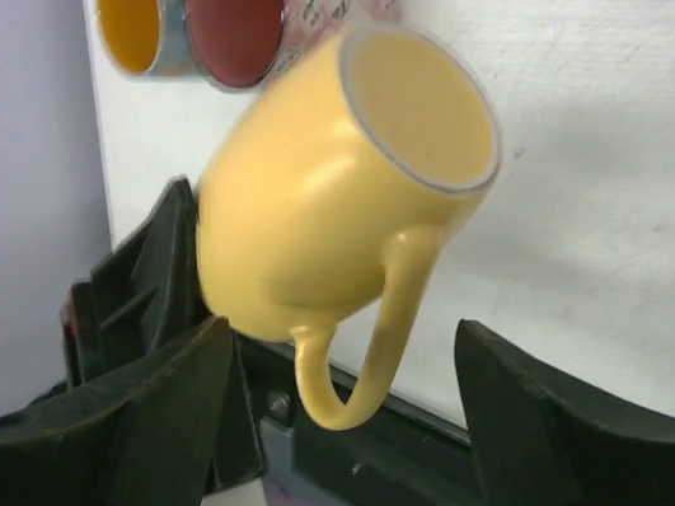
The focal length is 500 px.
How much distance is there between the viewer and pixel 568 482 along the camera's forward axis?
69mm

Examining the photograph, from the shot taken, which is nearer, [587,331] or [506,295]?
[587,331]

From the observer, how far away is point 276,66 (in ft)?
0.930

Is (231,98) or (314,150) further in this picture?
(231,98)

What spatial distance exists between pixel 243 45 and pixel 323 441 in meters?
0.385

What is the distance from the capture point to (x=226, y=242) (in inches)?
6.46

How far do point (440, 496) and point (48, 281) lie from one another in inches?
22.48

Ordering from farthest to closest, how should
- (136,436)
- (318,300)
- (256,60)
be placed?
1. (256,60)
2. (318,300)
3. (136,436)

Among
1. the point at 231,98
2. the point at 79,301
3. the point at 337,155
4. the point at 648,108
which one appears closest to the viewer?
the point at 337,155

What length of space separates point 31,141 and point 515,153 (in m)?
0.582

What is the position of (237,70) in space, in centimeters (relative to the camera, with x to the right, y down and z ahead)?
(-6.1, -11.2, 31.0)

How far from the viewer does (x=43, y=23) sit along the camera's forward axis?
0.601 m

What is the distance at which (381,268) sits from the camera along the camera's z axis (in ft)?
0.488

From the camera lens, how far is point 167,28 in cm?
33.5

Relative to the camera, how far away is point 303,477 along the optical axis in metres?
0.555

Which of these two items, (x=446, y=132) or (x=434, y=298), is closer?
(x=446, y=132)

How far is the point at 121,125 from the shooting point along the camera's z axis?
608 millimetres

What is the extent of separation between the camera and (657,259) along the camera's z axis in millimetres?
284

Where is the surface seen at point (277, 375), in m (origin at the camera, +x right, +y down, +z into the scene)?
(-0.063, 0.131, 0.533)

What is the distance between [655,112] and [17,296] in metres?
0.719

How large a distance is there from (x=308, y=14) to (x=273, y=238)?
18.2 cm

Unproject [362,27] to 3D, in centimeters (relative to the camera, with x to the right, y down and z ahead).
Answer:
(0.7, -6.1, 13.7)

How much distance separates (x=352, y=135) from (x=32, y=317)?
70.0cm
